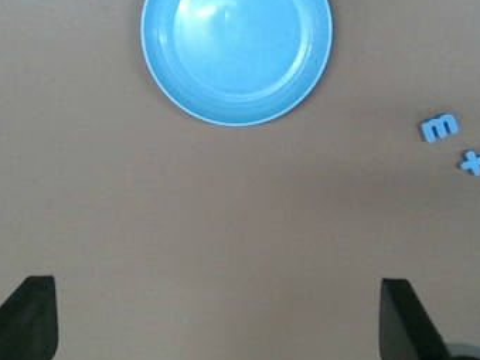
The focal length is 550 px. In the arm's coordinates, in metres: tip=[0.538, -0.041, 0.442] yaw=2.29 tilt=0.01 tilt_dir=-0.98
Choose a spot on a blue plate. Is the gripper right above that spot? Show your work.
Blue plate: pixel (237, 21)
Going straight down, the gripper lands at: (246, 126)
Offset right in the image ≈ -0.008 m
Offset up in the image ≈ 0.111 m
Image right, in the arm's axes = (cos(yaw), sin(yaw)) = (cos(2.29), sin(2.29)) = (-0.659, 0.752)
Image up, in the arm's axes = (-sin(yaw), cos(yaw)) = (-0.752, -0.659)
Move = offset right · image right + offset up · image up = -0.008 · (-0.659, 0.752) + 0.111 · (-0.752, -0.659) = (-0.078, -0.079) m
Target = tip + move = (0.538, -0.041) + (-0.078, -0.079) = (0.460, -0.120) m
Length of the move = √((-0.078)² + (-0.079)²) = 0.111 m
Lined up (within 0.02 m)? 0.111 ≥ 0.02, so no
